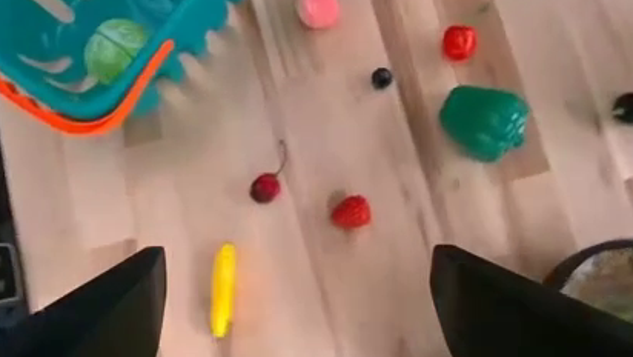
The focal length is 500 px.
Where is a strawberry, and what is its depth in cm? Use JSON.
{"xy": [351, 213], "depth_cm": 35.2}
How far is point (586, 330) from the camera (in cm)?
6.7
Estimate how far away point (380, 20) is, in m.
0.377
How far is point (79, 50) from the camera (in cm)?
39.2
